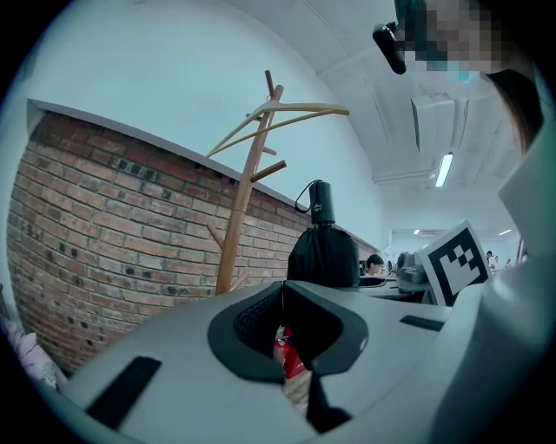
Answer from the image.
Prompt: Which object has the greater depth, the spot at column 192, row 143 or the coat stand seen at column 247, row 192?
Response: the spot at column 192, row 143

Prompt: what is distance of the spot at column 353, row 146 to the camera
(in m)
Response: approximately 1.576 metres

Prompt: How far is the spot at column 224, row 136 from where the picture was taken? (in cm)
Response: approximately 47.3 centimetres

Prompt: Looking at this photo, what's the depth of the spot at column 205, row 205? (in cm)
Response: approximately 56.6 centimetres

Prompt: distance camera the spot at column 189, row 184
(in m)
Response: approximately 0.517 metres

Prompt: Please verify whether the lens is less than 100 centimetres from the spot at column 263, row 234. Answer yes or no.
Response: yes

